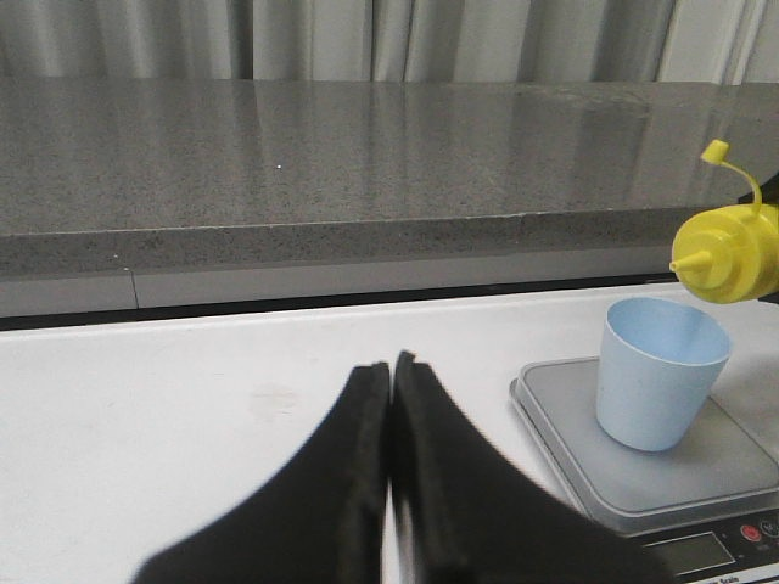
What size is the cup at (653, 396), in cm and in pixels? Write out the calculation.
Actual size ≈ 10.0 cm
Edges: (641, 450), (675, 301)
Size in pixels = √((675 − 641)² + (450 − 301)²) = 153 px
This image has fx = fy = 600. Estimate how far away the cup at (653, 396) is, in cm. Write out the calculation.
Depth = focal length × actual size ÷ size in pixels = 600 × 10.0 ÷ 153 = 39.2 cm
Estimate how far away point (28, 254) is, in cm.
51.4
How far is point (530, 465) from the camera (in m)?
0.432
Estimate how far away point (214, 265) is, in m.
0.556
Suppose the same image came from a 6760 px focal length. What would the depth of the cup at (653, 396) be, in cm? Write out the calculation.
Depth = focal length × actual size ÷ size in pixels = 6760 × 10.0 ÷ 153 = 441.8 cm
